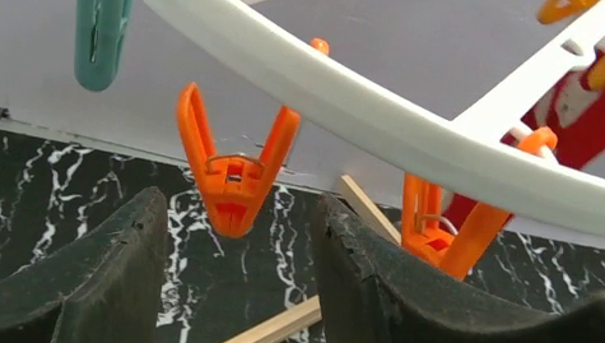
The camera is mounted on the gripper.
Query: How far away from the viewer does the point at <583, 287> sit (cm)? Answer in JSON.
Result: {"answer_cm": 75.3}
Query: Guess how far the point at <47, 22> is from the lens. (in cm) Answer in JSON.
Result: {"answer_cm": 57.7}
Query: What distance separates the point at <201, 334> from the point at <212, 291> (cm)? Answer in JSON.
Result: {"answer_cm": 4.9}
Query: Checking: how far is the point at <47, 22> from the point at <583, 287> (cm)? Answer in JSON.
Result: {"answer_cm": 73.6}
Query: What depth would a depth sensor at the camera report for the point at <478, 138> (cm)? Answer in JSON.
Result: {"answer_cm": 13.1}
Query: depth of the point at <212, 291>
(in cm) Answer in JSON.
Result: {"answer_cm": 58.3}
Query: Check whether the distance from the camera to the point at <468, 89> is below 40 cm. Answer in JSON.
Result: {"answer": false}
Query: Would the point at <201, 334> be more than 80 cm from the camera in this shot? Answer in JSON.
Result: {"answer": false}
